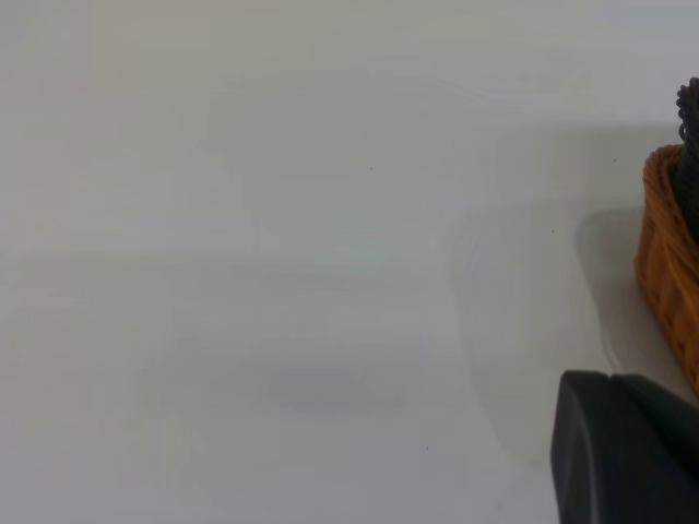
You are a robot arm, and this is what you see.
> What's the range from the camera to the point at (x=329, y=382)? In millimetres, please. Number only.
413
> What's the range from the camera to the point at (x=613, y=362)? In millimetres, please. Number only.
430
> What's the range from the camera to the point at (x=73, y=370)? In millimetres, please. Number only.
410
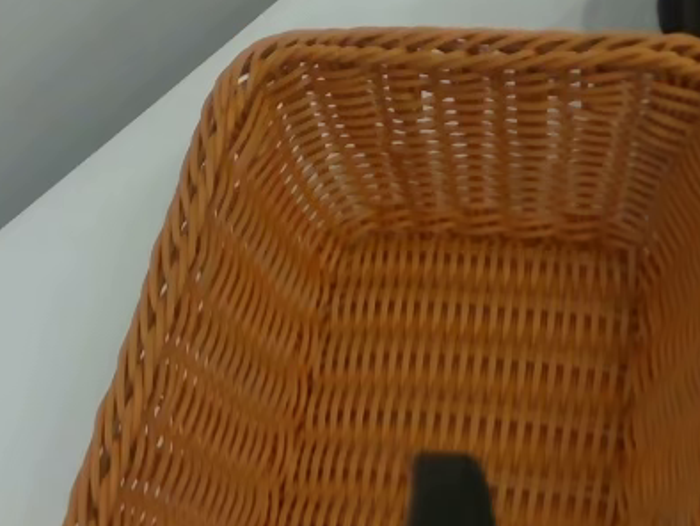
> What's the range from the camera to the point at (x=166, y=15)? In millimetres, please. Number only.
587
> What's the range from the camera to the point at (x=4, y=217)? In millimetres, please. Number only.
588
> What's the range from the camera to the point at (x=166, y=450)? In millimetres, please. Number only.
371
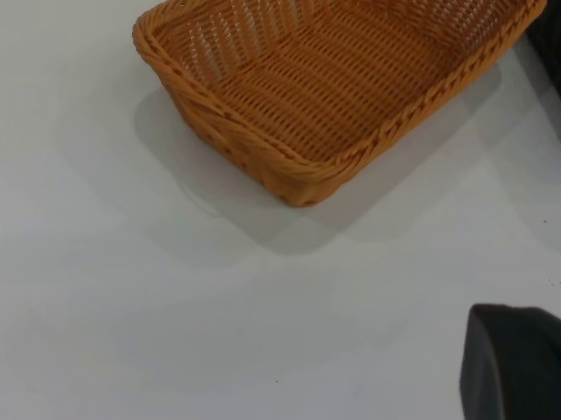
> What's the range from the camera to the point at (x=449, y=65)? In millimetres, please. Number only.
558
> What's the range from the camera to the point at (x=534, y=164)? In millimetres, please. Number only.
499
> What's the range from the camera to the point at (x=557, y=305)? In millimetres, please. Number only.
432
